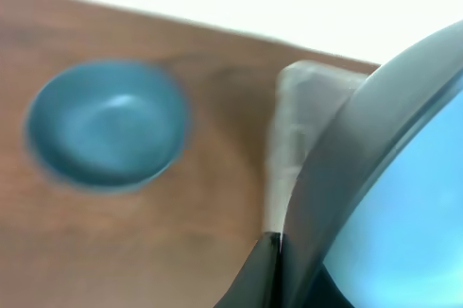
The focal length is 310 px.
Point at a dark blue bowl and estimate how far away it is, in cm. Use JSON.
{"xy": [106, 129], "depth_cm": 40.5}
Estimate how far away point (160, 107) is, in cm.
41.9
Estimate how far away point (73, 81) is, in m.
0.367
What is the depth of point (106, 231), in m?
0.359
